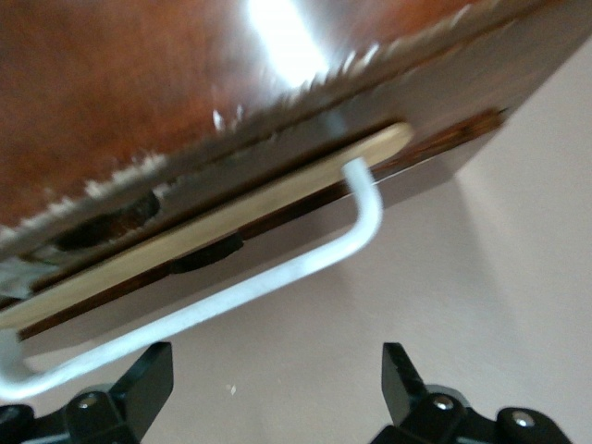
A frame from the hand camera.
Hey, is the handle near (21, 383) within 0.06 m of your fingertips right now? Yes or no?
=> No
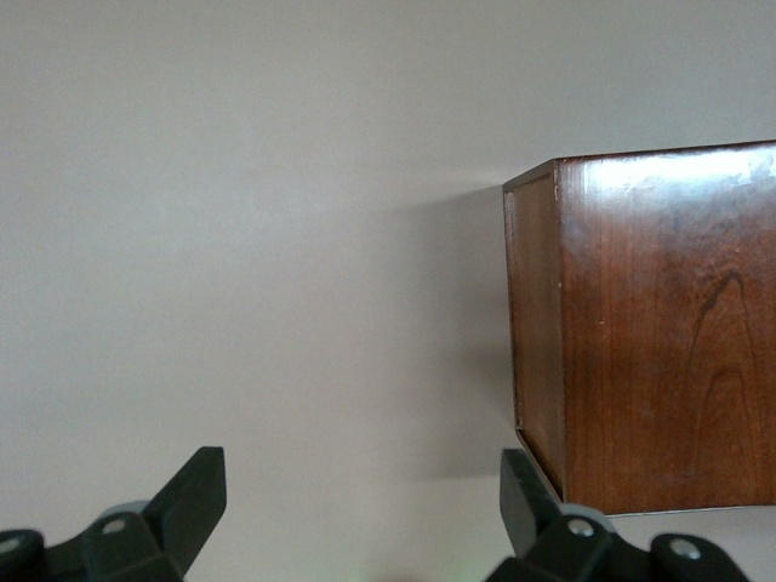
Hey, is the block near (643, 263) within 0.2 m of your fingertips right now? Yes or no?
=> No
